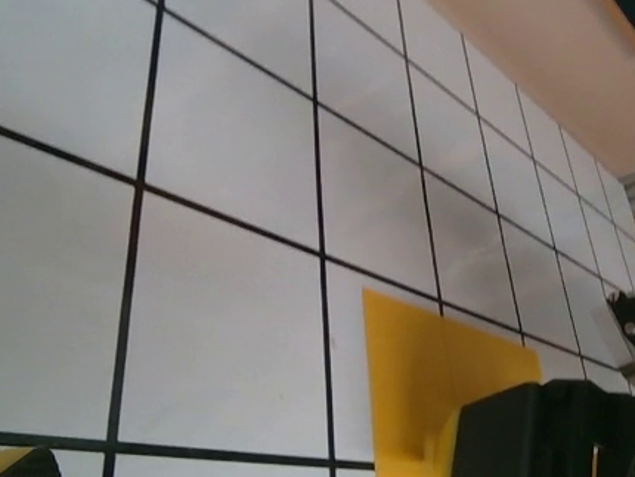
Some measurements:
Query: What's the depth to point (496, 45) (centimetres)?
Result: About 59.9 cm.
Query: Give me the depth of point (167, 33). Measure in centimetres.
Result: I'd estimate 27.8 cm.
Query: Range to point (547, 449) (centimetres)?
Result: Estimated at 22.9 cm.
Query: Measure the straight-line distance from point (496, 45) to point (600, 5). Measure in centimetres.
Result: Somewhere around 10.5 cm.
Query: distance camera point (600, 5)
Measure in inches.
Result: Maybe 22.7 in.
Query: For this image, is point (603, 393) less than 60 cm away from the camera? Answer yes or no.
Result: yes
